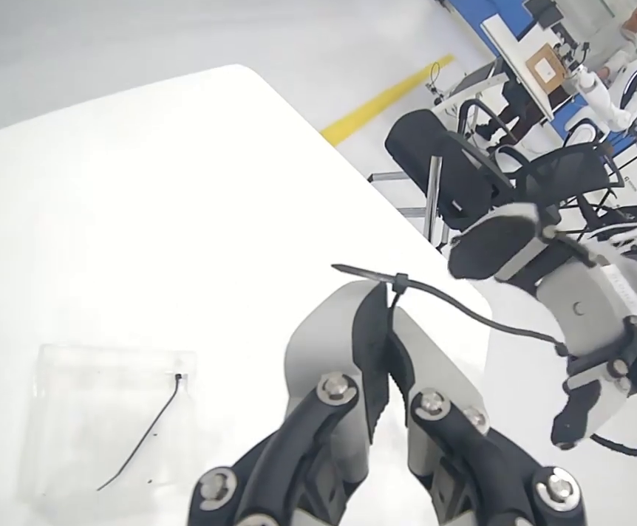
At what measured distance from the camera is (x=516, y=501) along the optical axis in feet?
0.180

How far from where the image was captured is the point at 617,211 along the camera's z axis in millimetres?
2562

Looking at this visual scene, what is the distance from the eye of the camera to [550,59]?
1968 millimetres

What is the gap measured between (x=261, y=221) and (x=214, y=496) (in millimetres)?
387

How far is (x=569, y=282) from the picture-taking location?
0.622ft

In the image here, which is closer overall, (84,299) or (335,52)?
(84,299)

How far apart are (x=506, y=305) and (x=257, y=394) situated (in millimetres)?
2055

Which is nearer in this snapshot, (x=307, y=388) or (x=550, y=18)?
(x=307, y=388)

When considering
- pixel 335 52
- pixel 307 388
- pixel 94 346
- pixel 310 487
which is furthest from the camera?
pixel 335 52

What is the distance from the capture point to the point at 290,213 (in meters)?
0.479

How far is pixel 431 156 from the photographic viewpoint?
1.149 metres

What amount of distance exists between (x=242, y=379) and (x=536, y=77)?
2463 millimetres

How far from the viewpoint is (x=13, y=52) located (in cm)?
125.3

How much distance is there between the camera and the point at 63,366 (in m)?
0.272

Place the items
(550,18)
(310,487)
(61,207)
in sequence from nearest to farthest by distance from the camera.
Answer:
(310,487), (61,207), (550,18)

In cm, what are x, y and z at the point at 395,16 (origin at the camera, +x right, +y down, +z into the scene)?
(75.0, -241.2, 360.5)

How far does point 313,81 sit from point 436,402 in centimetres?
234.5

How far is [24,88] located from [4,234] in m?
1.193

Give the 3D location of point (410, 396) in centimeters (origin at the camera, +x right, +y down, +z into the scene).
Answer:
(2.3, 3.4, 8.5)

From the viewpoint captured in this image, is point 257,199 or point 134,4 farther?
point 134,4

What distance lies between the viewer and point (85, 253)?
325 millimetres

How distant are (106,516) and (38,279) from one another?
0.179 m

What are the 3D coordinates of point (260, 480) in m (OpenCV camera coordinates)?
(-0.012, 0.043, 0.068)
